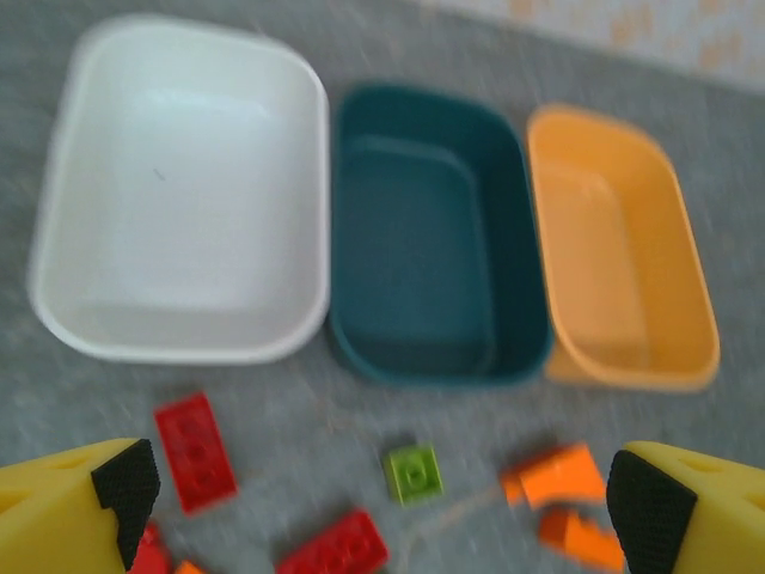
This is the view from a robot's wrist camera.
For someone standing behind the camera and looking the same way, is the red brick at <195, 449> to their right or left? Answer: Left
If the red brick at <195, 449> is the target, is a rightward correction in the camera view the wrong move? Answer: Yes
